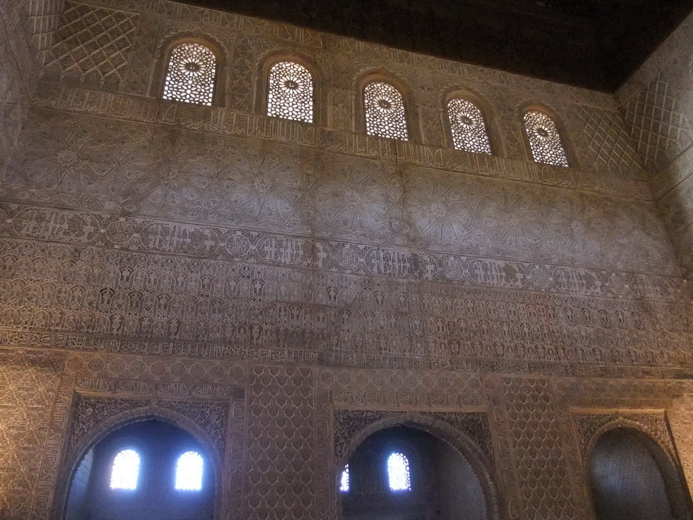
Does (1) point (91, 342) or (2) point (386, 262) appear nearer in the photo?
(1) point (91, 342)

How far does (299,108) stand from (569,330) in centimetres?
421

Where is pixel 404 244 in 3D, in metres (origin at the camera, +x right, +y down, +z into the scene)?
(0.66, -0.18, 6.11)

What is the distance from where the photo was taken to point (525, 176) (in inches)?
283

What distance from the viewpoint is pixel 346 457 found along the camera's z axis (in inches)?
192

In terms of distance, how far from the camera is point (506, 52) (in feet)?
27.3

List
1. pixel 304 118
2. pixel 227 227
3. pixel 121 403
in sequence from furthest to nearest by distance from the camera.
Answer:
pixel 304 118 > pixel 227 227 > pixel 121 403

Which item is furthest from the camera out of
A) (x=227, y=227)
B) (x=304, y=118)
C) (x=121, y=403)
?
(x=304, y=118)

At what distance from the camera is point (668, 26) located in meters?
7.87

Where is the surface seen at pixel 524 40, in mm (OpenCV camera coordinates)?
(2820, -3462, 8484)

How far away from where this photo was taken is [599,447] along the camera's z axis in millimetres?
6957

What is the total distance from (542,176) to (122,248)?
17.6ft

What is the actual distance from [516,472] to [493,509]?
423mm

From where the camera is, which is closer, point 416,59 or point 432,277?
point 432,277

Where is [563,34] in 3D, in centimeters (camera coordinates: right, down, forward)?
(356, -370, 880)

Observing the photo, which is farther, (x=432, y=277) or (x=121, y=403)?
(x=432, y=277)

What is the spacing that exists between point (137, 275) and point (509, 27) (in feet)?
22.6

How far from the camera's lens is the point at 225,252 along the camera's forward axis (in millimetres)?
5434

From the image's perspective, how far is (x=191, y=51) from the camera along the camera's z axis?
6707 millimetres

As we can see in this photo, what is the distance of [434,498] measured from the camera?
23.6 ft

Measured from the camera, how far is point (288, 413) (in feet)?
16.1

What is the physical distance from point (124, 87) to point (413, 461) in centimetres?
606

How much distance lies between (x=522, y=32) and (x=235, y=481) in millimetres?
7738
